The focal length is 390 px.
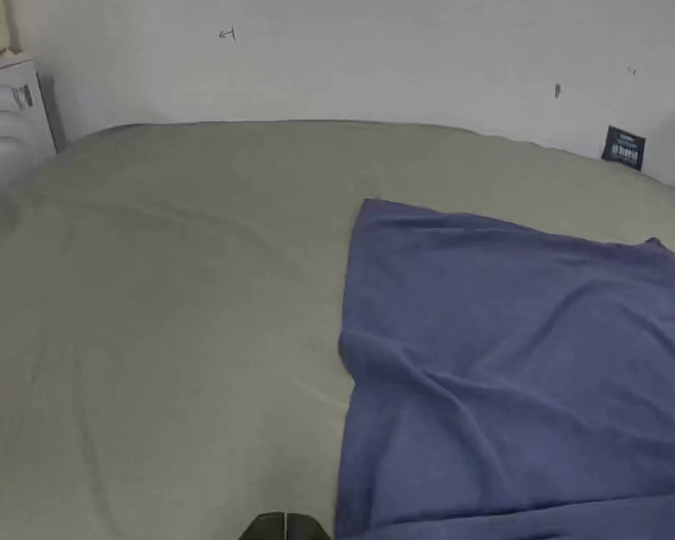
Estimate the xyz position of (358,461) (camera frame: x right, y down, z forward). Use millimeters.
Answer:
(15, 116, 218)

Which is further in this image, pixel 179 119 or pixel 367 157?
pixel 179 119

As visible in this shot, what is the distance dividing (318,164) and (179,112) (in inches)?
27.74

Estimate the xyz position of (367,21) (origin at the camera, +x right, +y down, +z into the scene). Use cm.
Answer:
(10.2, -70.7, 97.8)

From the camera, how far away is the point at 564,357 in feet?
0.996

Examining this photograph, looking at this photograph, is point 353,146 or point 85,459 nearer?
point 85,459

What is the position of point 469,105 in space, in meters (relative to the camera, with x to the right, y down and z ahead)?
(0.397, -0.505, 1.092)

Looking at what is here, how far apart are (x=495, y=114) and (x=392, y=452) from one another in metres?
1.153

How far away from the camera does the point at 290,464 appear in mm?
213

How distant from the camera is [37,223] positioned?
49.9 centimetres

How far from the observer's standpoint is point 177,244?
42.4 centimetres

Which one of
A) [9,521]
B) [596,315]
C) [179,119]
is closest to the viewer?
[9,521]

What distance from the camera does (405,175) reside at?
2.110 ft

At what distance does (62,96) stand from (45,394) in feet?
4.188

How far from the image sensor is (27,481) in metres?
0.177

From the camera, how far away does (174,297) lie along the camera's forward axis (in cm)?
34.2

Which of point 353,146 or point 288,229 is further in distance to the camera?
point 353,146

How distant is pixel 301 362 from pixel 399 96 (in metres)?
1.020

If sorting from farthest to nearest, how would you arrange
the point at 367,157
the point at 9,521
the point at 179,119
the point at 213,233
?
the point at 179,119 > the point at 367,157 > the point at 213,233 > the point at 9,521

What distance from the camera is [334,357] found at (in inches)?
11.34

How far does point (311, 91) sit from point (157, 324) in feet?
3.182

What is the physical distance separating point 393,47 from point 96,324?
41.65 inches

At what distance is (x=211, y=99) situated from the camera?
109.4cm
